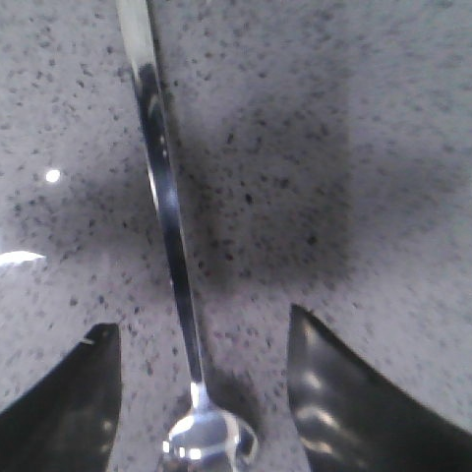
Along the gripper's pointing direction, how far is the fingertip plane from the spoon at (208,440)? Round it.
I'd say 4 centimetres.
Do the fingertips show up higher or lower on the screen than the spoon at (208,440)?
In the picture, the fingertips appear higher than the spoon at (208,440).
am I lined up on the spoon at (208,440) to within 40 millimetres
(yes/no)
no
